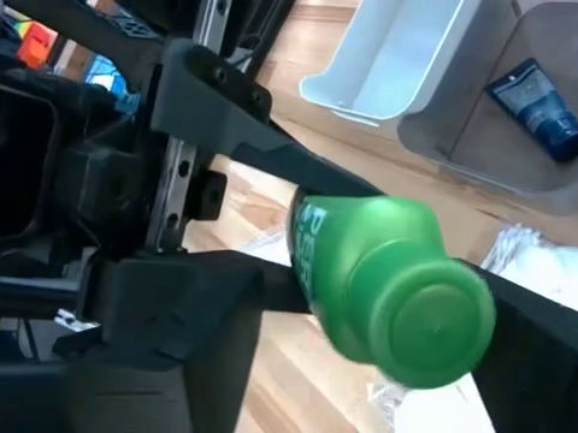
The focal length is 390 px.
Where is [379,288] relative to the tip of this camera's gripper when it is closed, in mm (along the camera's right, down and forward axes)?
(-6, -6, -45)

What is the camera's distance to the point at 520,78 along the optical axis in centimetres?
31.5

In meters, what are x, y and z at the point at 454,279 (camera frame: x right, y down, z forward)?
(0.027, 0.010, 0.061)

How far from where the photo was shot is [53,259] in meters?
0.14

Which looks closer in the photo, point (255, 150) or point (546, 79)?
point (255, 150)

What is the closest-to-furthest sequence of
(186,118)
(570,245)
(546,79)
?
1. (186,118)
2. (570,245)
3. (546,79)

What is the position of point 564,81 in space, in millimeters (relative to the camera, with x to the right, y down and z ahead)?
(226, -111, 301)

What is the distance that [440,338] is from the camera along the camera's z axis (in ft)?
0.20

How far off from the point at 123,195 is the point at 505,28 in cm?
35.9

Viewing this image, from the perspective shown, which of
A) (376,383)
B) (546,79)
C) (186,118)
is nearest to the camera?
(186,118)

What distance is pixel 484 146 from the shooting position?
333mm

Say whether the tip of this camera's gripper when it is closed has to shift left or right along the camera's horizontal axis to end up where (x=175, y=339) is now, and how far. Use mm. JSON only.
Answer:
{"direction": "left", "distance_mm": 39}

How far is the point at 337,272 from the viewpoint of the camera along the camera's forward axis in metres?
0.08

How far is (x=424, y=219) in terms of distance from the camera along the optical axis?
0.08m

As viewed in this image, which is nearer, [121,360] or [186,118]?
[121,360]

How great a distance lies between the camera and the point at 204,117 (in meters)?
0.12

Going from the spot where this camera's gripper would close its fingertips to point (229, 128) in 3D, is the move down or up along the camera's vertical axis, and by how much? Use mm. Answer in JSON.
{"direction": "up", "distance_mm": 46}

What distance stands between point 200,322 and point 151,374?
2.0 cm

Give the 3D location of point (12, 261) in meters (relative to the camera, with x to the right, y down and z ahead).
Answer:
(-0.349, 0.057, 0.529)

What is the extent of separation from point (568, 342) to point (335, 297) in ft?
0.13

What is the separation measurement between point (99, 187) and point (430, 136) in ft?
0.91

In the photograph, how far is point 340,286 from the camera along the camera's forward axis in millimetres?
74

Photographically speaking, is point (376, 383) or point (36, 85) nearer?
point (36, 85)

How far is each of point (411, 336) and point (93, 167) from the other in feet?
0.36

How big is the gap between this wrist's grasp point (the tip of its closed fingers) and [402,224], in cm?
3.6

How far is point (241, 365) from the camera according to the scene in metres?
0.09

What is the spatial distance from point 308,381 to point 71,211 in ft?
1.06
